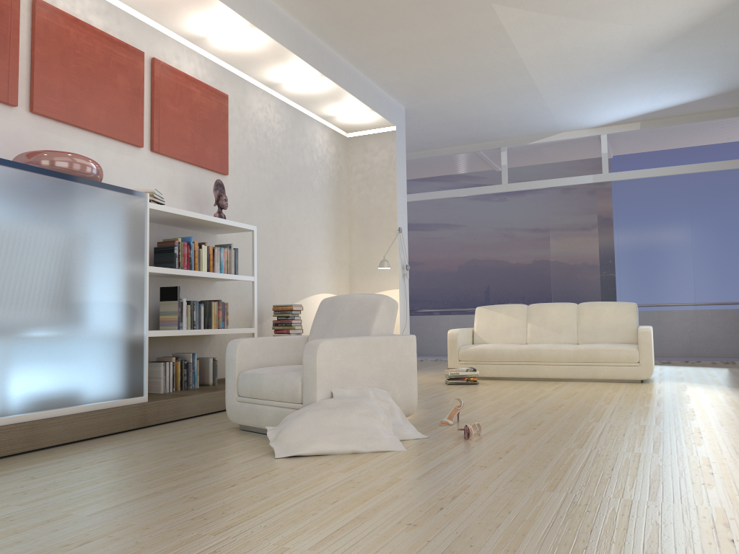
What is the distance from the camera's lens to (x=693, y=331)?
913cm

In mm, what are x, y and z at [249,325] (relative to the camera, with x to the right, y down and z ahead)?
(-1211, 491, 6451)

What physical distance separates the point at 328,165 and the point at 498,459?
5.70 m

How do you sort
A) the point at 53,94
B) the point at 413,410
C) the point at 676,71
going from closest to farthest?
1. the point at 413,410
2. the point at 53,94
3. the point at 676,71

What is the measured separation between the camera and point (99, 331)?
3.90 m

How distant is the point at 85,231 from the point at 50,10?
176cm

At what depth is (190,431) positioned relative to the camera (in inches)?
158

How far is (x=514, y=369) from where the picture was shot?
702cm

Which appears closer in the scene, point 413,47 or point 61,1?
point 61,1

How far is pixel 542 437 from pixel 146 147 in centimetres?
381

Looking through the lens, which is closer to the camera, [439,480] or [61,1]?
[439,480]

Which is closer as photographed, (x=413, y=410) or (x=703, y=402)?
(x=413, y=410)

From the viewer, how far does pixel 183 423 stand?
4364 mm

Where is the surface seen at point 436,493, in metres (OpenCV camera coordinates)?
(0.26, 0.83, 2.46)

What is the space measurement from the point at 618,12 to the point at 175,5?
407cm

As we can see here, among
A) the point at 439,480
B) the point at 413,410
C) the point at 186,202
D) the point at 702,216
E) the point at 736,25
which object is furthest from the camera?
the point at 702,216

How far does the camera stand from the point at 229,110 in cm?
631

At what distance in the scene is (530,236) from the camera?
629 inches

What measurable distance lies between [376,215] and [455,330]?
200 cm

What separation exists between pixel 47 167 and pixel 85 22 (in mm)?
1564

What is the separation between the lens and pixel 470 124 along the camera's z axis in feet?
31.3

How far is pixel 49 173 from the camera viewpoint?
11.9 ft

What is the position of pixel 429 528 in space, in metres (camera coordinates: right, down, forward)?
(0.19, 0.81, 2.05)
